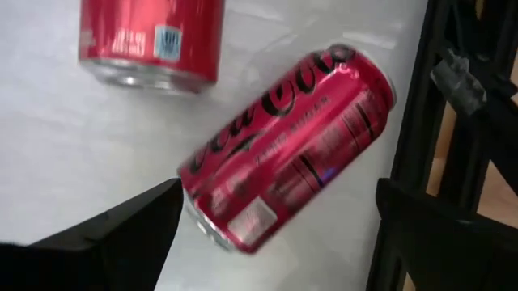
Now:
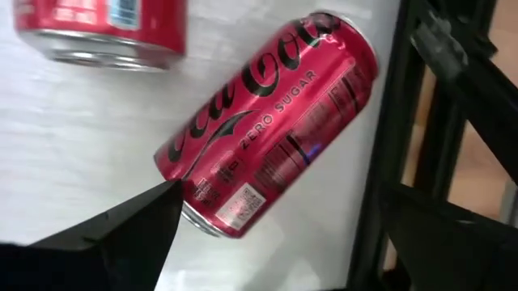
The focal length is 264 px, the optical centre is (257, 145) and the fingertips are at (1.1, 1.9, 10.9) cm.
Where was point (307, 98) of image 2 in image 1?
[321, 121]
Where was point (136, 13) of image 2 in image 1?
[177, 45]
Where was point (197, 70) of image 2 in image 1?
[224, 95]
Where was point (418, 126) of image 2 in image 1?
[439, 158]
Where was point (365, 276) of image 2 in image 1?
out of view
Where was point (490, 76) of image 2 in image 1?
[509, 113]
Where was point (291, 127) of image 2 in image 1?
[305, 148]
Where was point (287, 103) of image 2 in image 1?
[301, 125]
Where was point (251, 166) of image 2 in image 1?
[264, 183]
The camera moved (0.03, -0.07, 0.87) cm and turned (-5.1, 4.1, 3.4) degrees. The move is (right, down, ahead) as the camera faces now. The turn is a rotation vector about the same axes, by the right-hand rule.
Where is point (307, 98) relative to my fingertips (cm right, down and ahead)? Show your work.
In image 1: (321, 121)
Lens distortion: small
Without the rotation = (321, 121) rotated by (5.1, -4.1, -3.4) degrees = (300, 94)
Parallax in x = 300 − 307 = -7 px, too small to triangulate
Depth ≈ 11.3 cm
Right of the camera = (x − centre x) × depth / focal length = (307 − 257) × 11.3 / 264 = 2.1 cm
Down from the camera = (y − centre y) × depth / focal length = (98 − 145) × 11.3 / 264 = -2.0 cm
From the fingertips = (right, down, depth) − fingertips = (2.1, -2.0, 11.3) − (1.1, 1.9, 10.9) = (1.0, -3.9, 0.4) cm
Would closing now pinch that exact spot? no
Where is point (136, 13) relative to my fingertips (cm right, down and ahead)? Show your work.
In image 1: (177, 45)
Lens distortion: small
Without the rotation = (177, 45) rotated by (5.1, -4.1, -3.4) degrees = (145, 20)
Parallax in x = 145 − 136 = 9 px, too small to triangulate
Depth ≈ 10.2 cm
Right of the camera = (x − centre x) × depth / focal length = (136 − 257) × 10.2 / 264 = -4.7 cm
Down from the camera = (y − centre y) × depth / focal length = (13 − 145) × 10.2 / 264 = -5.1 cm
From the fingertips = (right, down, depth) − fingertips = (-4.7, -5.1, 10.2) − (1.1, 1.9, 10.9) = (-5.8, -7.0, -0.7) cm
Would closing now pinch that exact spot? no
